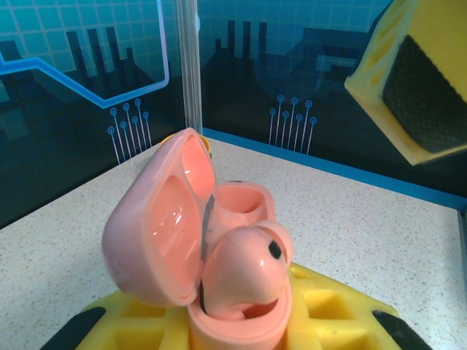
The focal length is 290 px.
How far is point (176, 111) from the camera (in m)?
0.83
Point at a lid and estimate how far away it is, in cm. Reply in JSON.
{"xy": [163, 240], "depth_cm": 5.4}
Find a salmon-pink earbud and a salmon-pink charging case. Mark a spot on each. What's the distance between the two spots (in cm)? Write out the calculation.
Salmon-pink earbud: pixel (245, 276), depth ≈ 4.6 cm
Salmon-pink charging case: pixel (184, 170), depth ≈ 7.6 cm
Difference in the image plane ≈ 2.3 cm
Depth difference = 7.6 - 4.6 = 3.0 cm
Total distance = √(difference in the image plane² + depth difference²) = √(2.3² + 3.0²) = 3.8 cm
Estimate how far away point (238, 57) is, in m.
0.73
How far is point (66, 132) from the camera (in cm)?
56.4
